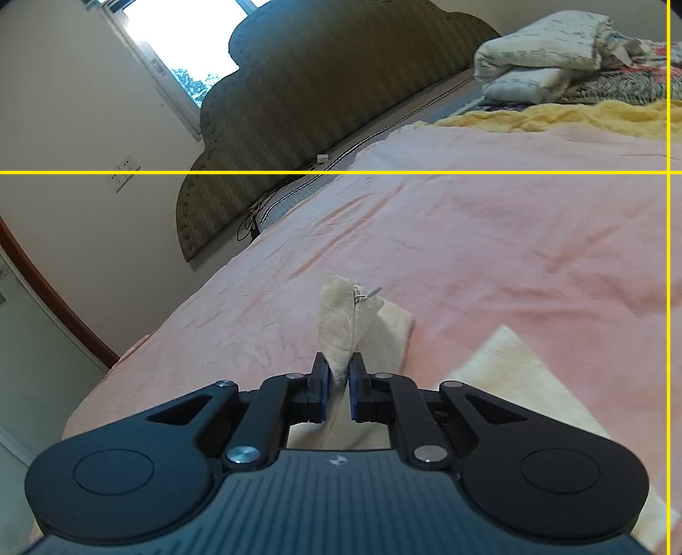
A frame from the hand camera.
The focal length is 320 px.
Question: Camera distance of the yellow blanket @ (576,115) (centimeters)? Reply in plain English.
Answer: Looks like 32.8 cm.

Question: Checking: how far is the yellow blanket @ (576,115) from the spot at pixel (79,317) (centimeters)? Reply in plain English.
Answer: About 206.7 cm.

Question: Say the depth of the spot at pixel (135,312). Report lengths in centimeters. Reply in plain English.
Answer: The camera is 140.4 cm from the spot at pixel (135,312).

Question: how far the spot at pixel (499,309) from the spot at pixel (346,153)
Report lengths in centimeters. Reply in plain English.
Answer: Estimated: 102.6 cm.

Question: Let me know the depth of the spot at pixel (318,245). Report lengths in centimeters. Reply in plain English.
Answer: About 45.3 cm from the camera.

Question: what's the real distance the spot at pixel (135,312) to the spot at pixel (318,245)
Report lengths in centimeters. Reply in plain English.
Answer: Just about 140.7 cm.

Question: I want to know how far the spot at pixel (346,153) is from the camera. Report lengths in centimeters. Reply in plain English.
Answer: 108.6 cm.

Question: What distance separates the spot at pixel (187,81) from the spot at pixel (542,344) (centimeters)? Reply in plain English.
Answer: Approximately 160.5 cm.

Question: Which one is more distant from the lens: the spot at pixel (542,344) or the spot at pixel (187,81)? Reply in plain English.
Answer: That's the spot at pixel (187,81).

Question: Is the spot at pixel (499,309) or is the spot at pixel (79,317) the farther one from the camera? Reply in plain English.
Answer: The spot at pixel (79,317), by depth.

